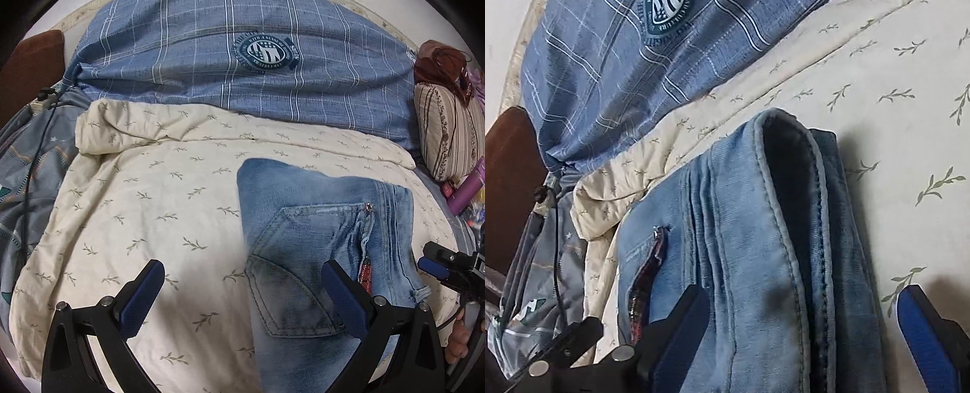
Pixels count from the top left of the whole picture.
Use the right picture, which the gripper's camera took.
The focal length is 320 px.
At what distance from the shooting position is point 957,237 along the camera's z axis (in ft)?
0.365

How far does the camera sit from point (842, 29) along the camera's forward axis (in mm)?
269

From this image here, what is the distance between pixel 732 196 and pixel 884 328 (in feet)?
0.317

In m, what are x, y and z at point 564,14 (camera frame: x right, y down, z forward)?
(-0.354, -0.355, 0.510)

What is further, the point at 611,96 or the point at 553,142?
the point at 553,142

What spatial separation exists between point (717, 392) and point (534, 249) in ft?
2.258

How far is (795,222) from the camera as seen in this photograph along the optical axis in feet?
0.483

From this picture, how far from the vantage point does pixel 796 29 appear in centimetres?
35.1

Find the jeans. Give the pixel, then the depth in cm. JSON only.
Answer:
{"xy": [754, 283], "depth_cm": 14.5}

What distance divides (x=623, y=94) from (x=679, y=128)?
122mm

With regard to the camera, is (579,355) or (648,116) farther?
(648,116)

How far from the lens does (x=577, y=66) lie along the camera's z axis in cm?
58.1

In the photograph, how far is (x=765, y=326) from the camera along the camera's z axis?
0.133 meters

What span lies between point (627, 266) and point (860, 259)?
178 millimetres

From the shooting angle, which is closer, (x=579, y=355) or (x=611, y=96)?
(x=579, y=355)

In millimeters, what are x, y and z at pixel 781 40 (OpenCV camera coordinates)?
(60, -199, 369)

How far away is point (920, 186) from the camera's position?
13.7 centimetres

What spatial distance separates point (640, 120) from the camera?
56.9 centimetres
